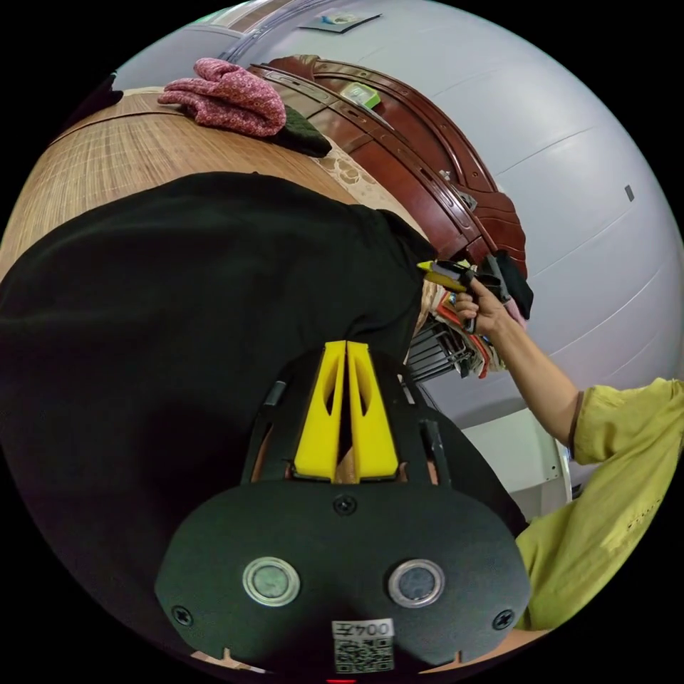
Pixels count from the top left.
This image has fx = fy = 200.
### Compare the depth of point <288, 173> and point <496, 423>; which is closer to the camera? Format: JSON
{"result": "point <288, 173>"}

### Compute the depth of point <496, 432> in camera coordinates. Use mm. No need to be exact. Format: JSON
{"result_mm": 1033}

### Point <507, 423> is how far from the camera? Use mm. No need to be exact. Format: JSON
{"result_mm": 1017}

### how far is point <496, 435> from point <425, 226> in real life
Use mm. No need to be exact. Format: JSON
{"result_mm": 1409}

